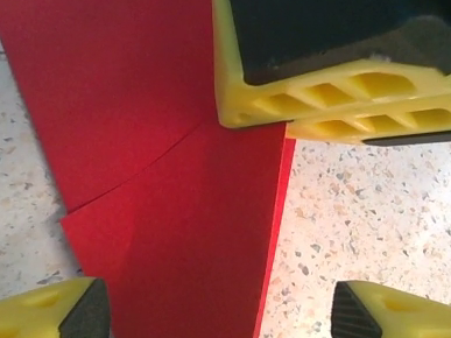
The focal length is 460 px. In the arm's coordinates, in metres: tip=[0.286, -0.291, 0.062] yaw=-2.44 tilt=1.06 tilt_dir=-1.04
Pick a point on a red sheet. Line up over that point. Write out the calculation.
Red sheet: at (174, 197)
Going straight down, the gripper lands at: (180, 331)
Error right in the picture ≈ -0.005 m
Error up in the picture ≈ 0.037 m
Picture right, in the arm's axes = (cos(yaw), sin(yaw)) = (cos(-2.44), sin(-2.44)) = (-0.764, -0.645)
Picture up, in the arm's axes = (-sin(yaw), cos(yaw)) = (0.645, -0.764)
Move = error right × picture right + error up × picture up = -0.005 × (-0.764, -0.645) + 0.037 × (0.645, -0.764) = (0.028, -0.025) m
New position = tip + move = (0.286, -0.291) + (0.028, -0.025) = (0.314, -0.316) m
Length of the move = √(0.028² + (-0.025)²) = 0.038 m
Lined up before moving (within 0.02 m)? 0.038 ≥ 0.02, so no
